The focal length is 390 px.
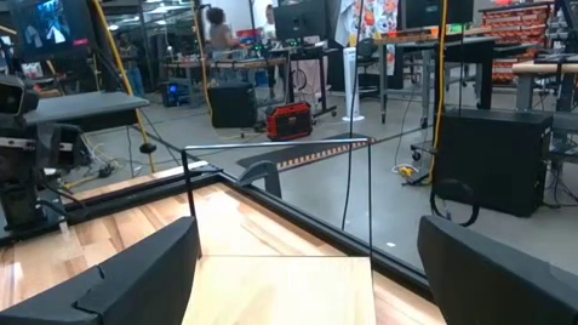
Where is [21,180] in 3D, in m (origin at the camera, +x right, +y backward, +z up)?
(-0.446, -0.636, -0.029)

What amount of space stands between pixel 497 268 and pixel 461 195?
2.547 m

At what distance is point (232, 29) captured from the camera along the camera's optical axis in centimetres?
547.8

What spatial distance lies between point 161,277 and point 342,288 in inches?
13.43

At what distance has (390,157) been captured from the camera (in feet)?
11.755

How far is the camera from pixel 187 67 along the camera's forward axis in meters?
5.397

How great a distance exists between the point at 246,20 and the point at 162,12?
1144mm

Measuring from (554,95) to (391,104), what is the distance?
2.631m

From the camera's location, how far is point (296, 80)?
5.102m

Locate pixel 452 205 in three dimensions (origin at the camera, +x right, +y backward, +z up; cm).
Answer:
(100.1, -243.6, -26.4)

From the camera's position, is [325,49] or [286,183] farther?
[325,49]

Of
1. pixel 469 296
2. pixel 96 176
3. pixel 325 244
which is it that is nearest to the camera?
pixel 469 296

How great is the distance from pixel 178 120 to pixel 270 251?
5021 millimetres

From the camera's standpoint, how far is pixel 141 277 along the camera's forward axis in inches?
2.75

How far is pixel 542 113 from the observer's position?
2.394 m

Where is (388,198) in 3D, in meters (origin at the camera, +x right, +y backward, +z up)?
(0.685, -2.740, -0.247)

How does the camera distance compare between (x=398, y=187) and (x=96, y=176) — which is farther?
(x=96, y=176)

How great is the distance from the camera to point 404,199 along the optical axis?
8.831ft

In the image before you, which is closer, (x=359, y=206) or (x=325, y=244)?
(x=325, y=244)

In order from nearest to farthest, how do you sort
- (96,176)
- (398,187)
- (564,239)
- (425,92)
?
(564,239) < (398,187) < (96,176) < (425,92)

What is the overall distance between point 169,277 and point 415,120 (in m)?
4.739

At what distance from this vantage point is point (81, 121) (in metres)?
1.079

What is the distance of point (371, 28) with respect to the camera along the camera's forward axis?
5633 mm
